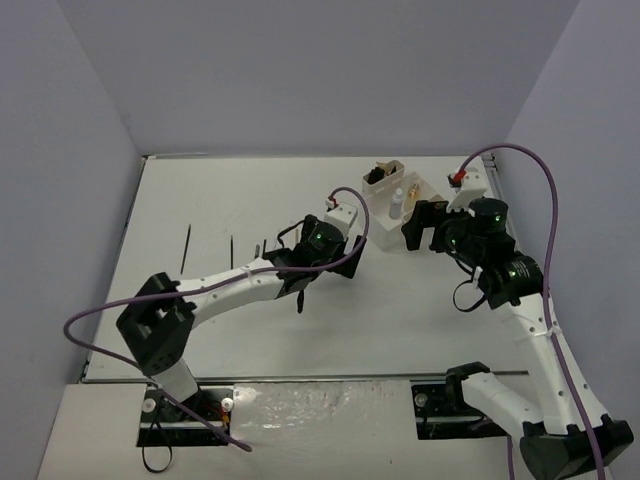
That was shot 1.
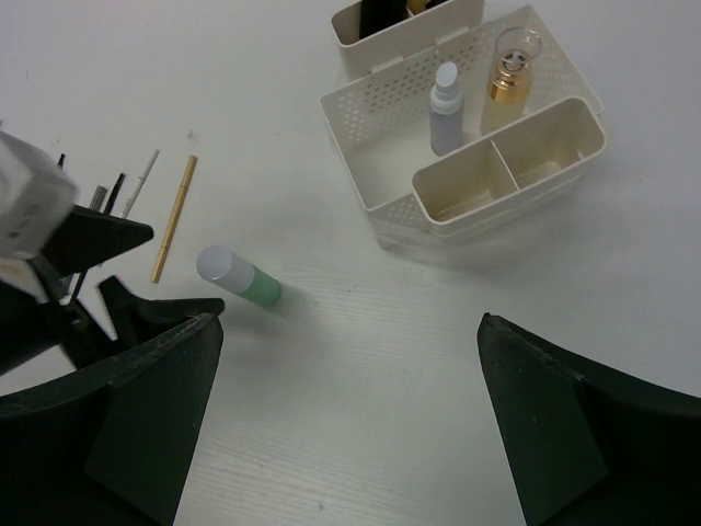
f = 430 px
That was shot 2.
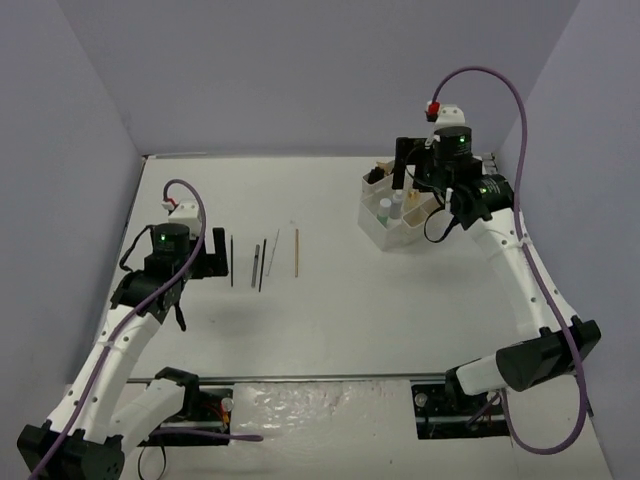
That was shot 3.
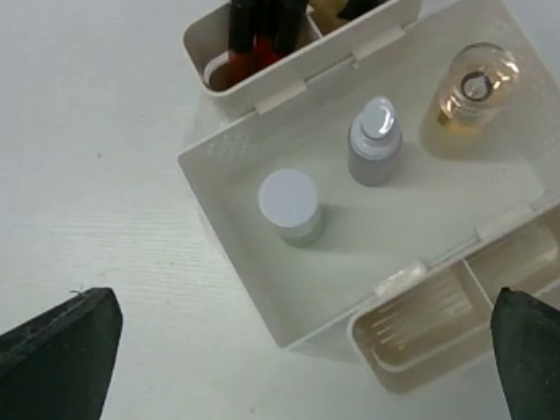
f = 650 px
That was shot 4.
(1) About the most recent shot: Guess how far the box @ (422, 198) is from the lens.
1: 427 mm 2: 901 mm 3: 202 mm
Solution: 1
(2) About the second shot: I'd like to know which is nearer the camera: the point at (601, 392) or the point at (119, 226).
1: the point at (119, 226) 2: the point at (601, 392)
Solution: 2
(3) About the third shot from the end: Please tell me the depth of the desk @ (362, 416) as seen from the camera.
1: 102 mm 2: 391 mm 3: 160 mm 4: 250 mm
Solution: 2
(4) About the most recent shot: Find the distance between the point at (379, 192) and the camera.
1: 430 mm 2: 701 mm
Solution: 1
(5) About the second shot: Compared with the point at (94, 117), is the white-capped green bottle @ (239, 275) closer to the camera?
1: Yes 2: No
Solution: 1
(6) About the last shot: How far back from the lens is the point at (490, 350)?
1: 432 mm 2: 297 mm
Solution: 2
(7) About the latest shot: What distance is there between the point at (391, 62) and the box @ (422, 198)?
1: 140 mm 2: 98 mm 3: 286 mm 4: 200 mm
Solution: 2
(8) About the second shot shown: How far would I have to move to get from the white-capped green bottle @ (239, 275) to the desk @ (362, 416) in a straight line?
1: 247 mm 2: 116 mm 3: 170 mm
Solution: 3
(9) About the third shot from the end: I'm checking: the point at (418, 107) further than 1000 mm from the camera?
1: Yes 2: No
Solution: 2
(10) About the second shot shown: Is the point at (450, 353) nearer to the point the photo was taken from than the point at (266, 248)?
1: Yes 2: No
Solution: 1
